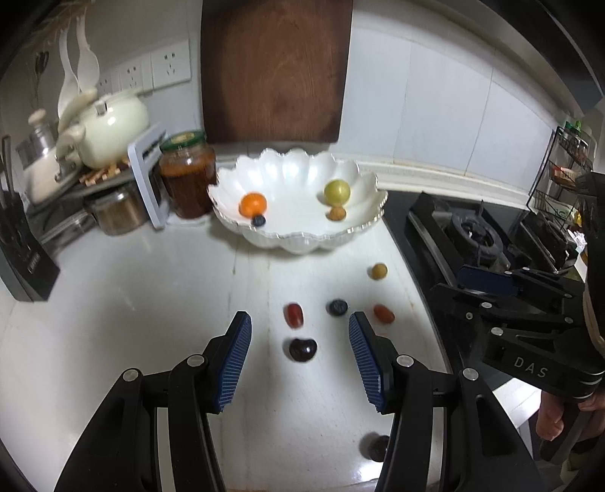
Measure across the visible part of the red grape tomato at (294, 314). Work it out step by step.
True size ≈ 2.9 cm
Edges: (294, 302), (294, 328)
Size in pixels = 328 − 302 = 26 px
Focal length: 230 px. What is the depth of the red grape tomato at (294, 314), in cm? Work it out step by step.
Depth = focal length × true size ÷ size in pixels = 230 × 2.9 ÷ 26 = 25.7 cm
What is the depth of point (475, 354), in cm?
21.8
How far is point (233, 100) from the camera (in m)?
0.348
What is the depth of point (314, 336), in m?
0.251
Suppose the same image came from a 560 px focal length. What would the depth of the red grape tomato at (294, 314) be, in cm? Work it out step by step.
Depth = focal length × true size ÷ size in pixels = 560 × 2.9 ÷ 26 = 62.5 cm
